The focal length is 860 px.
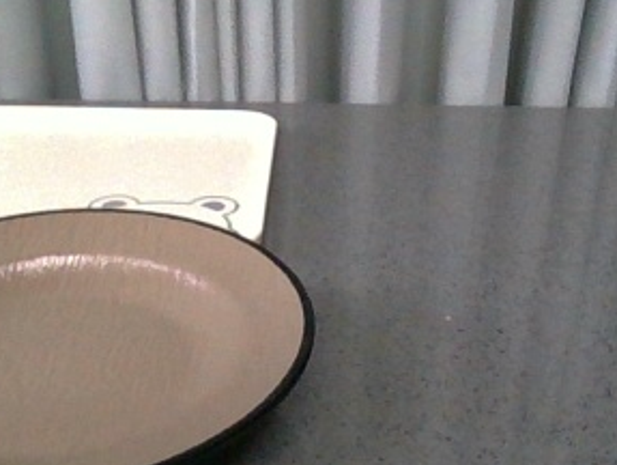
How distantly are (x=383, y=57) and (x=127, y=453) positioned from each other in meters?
0.565

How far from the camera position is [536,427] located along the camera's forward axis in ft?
1.242

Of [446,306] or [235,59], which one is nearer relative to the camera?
[446,306]

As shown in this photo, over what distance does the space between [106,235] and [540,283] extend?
0.821ft

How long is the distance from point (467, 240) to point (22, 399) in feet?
1.001

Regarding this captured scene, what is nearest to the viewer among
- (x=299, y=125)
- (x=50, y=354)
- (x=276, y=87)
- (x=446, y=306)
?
(x=50, y=354)

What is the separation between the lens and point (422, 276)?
20.02 inches

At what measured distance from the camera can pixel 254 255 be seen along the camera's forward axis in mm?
425

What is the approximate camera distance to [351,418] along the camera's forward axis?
38.2 cm

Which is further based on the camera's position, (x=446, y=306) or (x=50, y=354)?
(x=446, y=306)

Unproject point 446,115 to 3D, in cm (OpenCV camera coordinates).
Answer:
(12.5, -10.5, 79.3)

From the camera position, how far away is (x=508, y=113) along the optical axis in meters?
0.800

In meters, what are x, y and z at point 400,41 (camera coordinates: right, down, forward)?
(0.085, -0.174, 0.810)

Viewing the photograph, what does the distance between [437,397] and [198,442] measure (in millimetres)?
140

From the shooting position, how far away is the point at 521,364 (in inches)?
16.71

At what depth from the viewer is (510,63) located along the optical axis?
84.3 centimetres

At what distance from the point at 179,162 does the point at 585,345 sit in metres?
0.350

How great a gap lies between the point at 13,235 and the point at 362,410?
204 millimetres

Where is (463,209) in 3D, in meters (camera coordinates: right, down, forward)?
(0.108, -0.015, 0.600)

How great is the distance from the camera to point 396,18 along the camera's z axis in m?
0.796

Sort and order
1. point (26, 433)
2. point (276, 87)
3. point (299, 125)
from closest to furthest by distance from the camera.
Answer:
point (26, 433) → point (299, 125) → point (276, 87)

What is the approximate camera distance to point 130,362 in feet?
1.271

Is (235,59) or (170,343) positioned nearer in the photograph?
(170,343)
